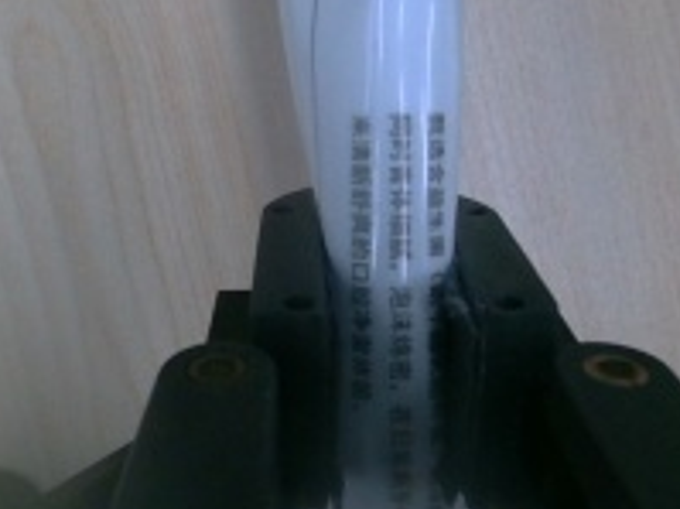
In the comparison between the spot at column 148, row 476 and the spot at column 42, row 261, the closer to the camera is the spot at column 148, row 476.
By my estimate, the tube seen at column 381, row 141 is 0.078 m from the camera.
The spot at column 661, row 394 lies at a distance from the tube seen at column 381, row 141 of about 0.036 m.
The estimated depth of the spot at column 661, row 394 from the camera is 0.070 m.
Relative to the spot at column 504, row 360, the spot at column 29, row 111 is further back by 0.060 m.
